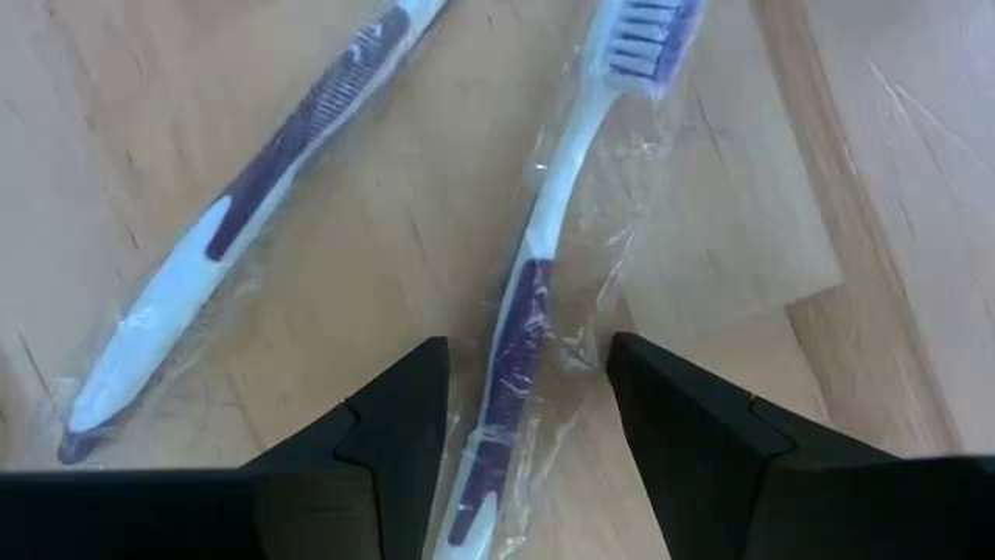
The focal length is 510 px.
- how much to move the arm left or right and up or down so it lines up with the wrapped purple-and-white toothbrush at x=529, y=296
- Left: 0.004 m and up: 0.019 m
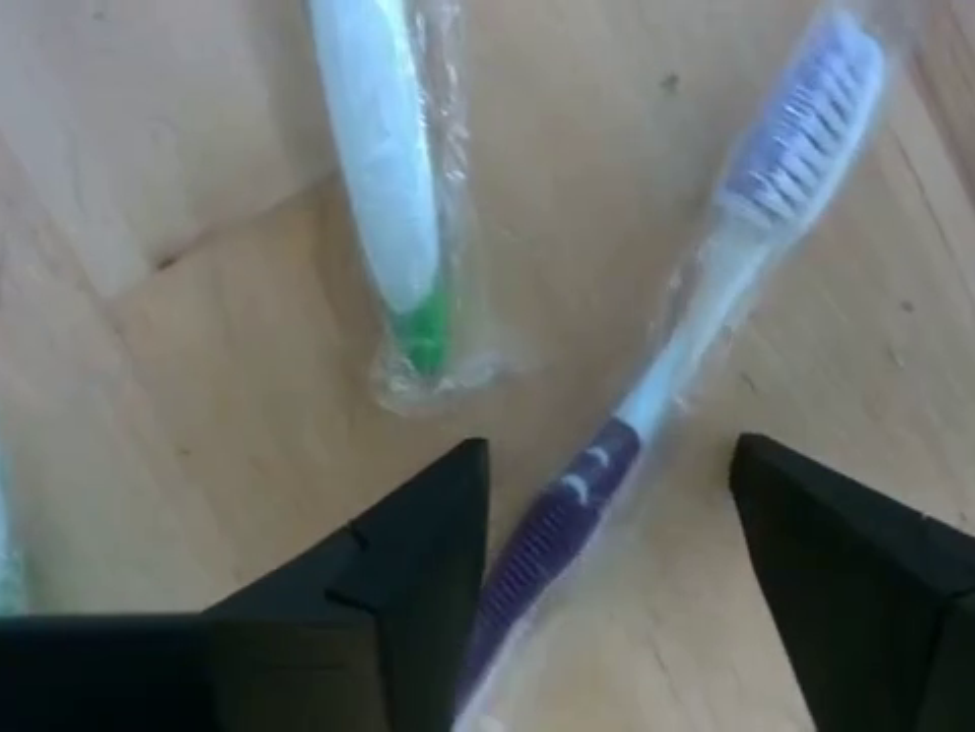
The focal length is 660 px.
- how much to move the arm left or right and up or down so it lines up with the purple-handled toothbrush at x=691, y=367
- Right: 0.007 m and up: 0.022 m
